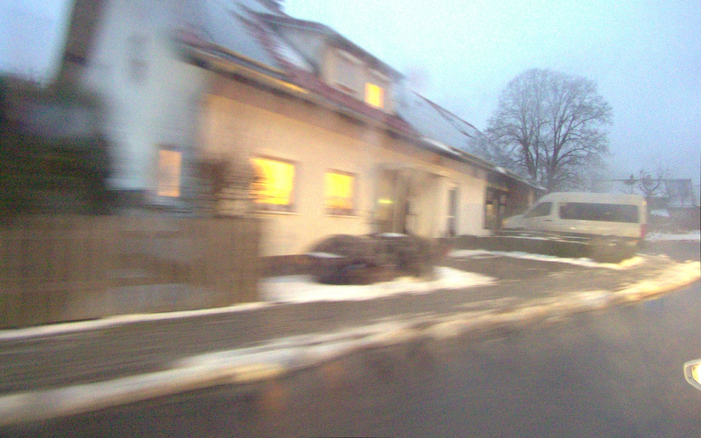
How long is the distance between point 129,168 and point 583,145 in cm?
5474

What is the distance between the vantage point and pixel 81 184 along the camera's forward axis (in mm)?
4746

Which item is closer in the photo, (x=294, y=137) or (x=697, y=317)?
(x=697, y=317)

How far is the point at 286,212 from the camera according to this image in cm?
839

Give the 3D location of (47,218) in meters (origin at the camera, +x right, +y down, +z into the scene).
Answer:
(-3.56, -0.04, 4.19)

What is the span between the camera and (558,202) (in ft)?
46.9

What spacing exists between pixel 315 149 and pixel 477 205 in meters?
11.2

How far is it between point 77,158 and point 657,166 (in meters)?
52.1

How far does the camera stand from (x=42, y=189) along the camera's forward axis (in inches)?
171

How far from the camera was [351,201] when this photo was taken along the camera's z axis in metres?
10.3

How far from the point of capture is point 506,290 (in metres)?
7.15

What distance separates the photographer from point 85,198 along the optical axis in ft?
15.8

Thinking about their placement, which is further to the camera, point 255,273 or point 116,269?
point 255,273

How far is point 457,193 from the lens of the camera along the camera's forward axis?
52.0ft

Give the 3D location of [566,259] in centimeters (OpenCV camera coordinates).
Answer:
(698, 119, 1176)

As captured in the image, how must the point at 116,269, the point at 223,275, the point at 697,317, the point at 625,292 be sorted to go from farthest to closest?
1. the point at 625,292
2. the point at 697,317
3. the point at 223,275
4. the point at 116,269

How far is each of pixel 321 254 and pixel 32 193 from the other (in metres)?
4.14

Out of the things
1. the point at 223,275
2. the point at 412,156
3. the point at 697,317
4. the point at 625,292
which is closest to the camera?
the point at 223,275

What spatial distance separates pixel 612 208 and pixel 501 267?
32.6ft

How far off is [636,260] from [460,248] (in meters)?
5.75

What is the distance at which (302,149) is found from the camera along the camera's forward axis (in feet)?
28.5

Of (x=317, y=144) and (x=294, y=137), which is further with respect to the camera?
(x=317, y=144)

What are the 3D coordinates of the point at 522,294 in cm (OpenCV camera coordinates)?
(322, 133, 685)
